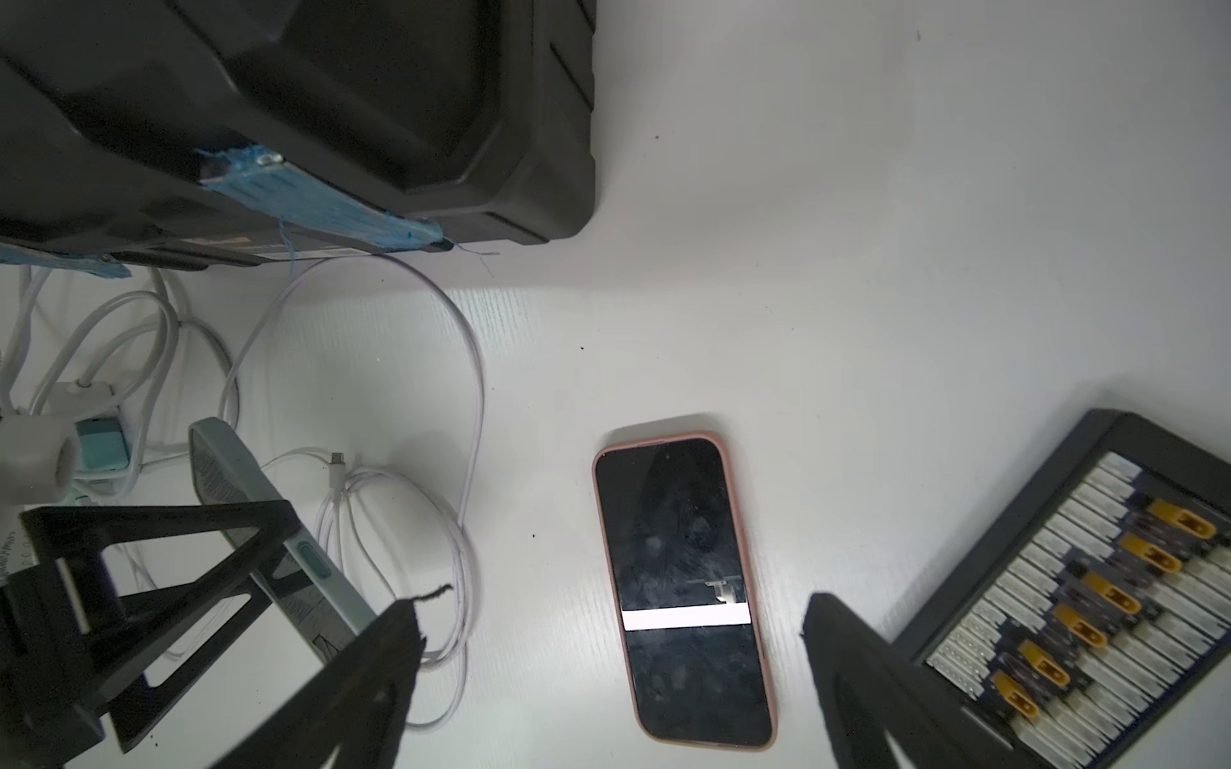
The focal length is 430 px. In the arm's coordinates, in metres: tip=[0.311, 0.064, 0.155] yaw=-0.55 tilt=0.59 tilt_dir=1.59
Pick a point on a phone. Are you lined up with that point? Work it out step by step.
Phone: pixel (669, 511)
Where the gripper would land: (700, 495)
Error right in the image ≈ -0.017 m
Error up in the image ≈ -0.009 m
Image right, in the arm's axes = (cos(yaw), sin(yaw)) = (cos(-0.55), sin(-0.55)) = (0.853, -0.523)
Image up, in the arm's axes = (-sin(yaw), cos(yaw)) = (0.523, 0.853)
Move = error right × image right + error up × image up = -0.017 × (0.853, -0.523) + (-0.009) × (0.523, 0.853) = (-0.019, 0.001) m
Target = tip + move = (0.311, 0.064) + (-0.019, 0.001) = (0.292, 0.065) m
Distance to move = √((-0.019)² + 0.001²) = 0.019 m
Lined up (within 0.02 m)? 0.019 < 0.02, so yes
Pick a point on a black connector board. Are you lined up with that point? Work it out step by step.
Black connector board: pixel (1074, 623)
Where the gripper would land: (700, 495)
Error right in the image ≈ 0.143 m
Error up in the image ≈ -0.032 m
Image right, in the arm's axes = (cos(yaw), sin(yaw)) = (cos(-0.55), sin(-0.55)) = (0.853, -0.523)
Image up, in the arm's axes = (-sin(yaw), cos(yaw)) = (0.523, 0.853)
Move = error right × image right + error up × image up = 0.143 × (0.853, -0.523) + (-0.032) × (0.523, 0.853) = (0.105, -0.102) m
Target = tip + move = (0.311, 0.064) + (0.105, -0.102) = (0.416, -0.038) m
Distance to move = √(0.105² + (-0.102)²) = 0.146 m
Lined up (within 0.02 m)? 0.146 ≥ 0.02, so no
